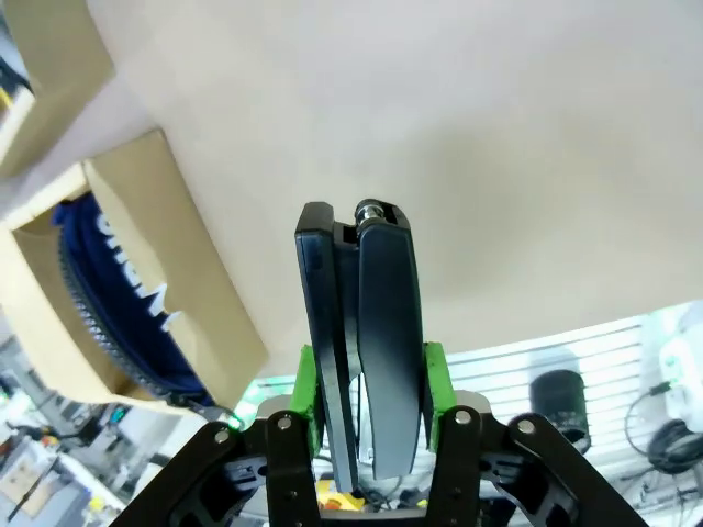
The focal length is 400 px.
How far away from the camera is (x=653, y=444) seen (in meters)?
0.476

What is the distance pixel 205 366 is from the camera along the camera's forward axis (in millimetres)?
300

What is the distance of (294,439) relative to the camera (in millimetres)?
95

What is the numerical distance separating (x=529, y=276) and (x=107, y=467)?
7.414 ft

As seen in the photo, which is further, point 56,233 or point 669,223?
point 56,233

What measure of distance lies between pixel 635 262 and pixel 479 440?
221 millimetres

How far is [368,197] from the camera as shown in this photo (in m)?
0.266

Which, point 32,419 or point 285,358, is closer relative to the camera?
point 285,358

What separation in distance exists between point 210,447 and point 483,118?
21.8 cm

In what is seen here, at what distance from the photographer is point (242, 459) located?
0.095 metres

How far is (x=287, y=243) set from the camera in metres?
0.306

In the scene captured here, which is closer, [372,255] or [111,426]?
[372,255]

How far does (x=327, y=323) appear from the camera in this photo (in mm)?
114

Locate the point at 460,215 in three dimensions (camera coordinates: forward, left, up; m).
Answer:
(0.254, -0.072, 0.038)

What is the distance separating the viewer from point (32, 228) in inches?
12.42

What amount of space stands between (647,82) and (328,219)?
21.3 cm

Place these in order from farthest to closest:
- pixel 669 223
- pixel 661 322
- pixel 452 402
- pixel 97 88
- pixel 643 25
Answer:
pixel 661 322 → pixel 97 88 → pixel 669 223 → pixel 643 25 → pixel 452 402

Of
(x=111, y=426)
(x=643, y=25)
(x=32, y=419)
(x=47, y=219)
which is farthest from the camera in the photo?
(x=111, y=426)

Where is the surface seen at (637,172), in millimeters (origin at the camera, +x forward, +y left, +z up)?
(200, -180, 63)

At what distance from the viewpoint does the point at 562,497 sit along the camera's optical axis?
7.4 centimetres

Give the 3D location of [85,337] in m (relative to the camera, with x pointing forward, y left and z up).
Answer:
(0.366, 0.291, -0.071)

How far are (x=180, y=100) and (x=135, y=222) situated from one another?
0.322 feet
